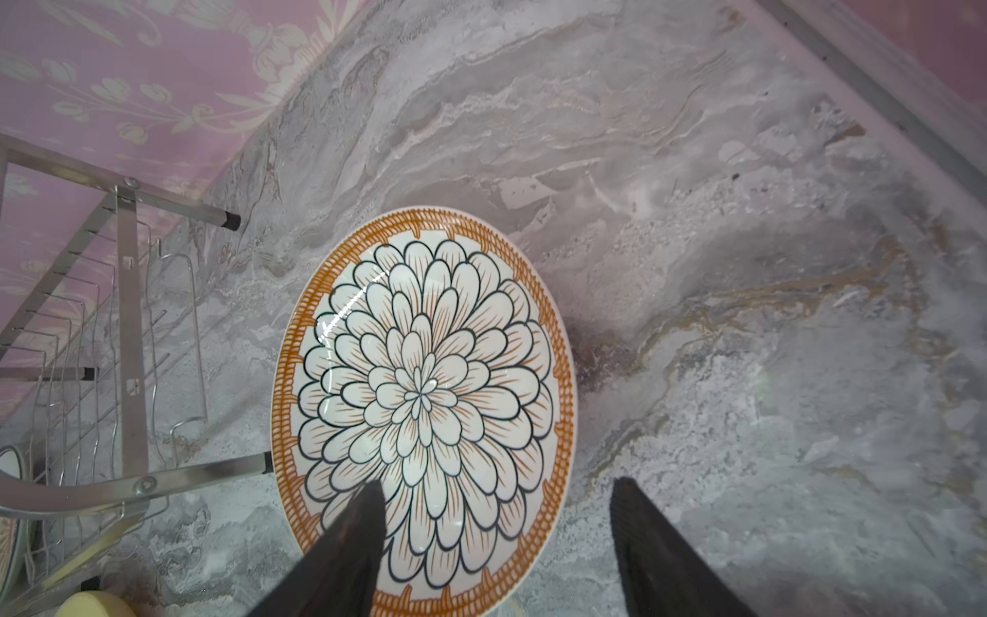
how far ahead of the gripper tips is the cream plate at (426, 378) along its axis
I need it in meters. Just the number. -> 0.120
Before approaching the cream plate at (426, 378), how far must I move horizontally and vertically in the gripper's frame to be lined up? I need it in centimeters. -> 4.6 left, then 5.5 down
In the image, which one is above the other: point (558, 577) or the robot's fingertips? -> the robot's fingertips
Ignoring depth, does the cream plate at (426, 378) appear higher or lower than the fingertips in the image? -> higher
